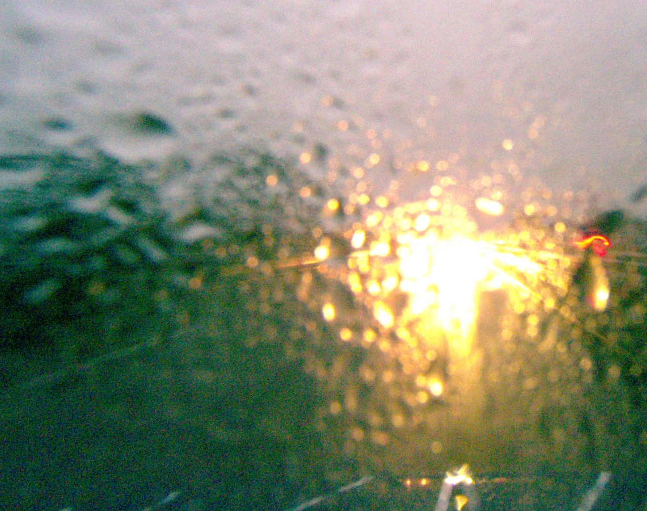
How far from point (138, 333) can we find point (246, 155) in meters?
35.1

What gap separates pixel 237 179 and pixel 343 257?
14835 millimetres

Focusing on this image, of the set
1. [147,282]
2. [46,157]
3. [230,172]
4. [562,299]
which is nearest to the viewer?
[562,299]

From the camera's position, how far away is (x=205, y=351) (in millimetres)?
8117

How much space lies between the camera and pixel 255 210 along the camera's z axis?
46.3 m

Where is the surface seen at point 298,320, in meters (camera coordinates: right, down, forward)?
(-0.42, 1.39, 10.47)

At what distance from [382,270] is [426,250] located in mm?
16737

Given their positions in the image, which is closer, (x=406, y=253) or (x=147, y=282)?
(x=147, y=282)

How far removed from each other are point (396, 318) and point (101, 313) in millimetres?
7638

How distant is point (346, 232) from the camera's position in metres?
56.0

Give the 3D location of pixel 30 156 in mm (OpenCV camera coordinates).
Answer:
(-10612, -3821, 21287)

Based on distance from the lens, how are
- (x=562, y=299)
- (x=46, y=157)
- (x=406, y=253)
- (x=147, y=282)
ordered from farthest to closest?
1. (x=406, y=253)
2. (x=46, y=157)
3. (x=147, y=282)
4. (x=562, y=299)

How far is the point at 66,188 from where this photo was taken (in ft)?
88.0

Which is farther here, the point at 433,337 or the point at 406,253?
the point at 406,253

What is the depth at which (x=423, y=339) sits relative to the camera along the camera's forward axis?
741 cm

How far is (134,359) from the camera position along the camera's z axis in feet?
26.5

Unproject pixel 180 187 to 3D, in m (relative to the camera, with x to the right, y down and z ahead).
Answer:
(-12.51, -6.40, 48.37)

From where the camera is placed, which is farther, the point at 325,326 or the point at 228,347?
the point at 325,326

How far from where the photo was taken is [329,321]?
993 centimetres

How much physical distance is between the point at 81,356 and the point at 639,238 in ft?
149

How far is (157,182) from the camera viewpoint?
57.1m

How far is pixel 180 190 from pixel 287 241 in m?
13.7

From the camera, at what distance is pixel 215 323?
11.0 metres
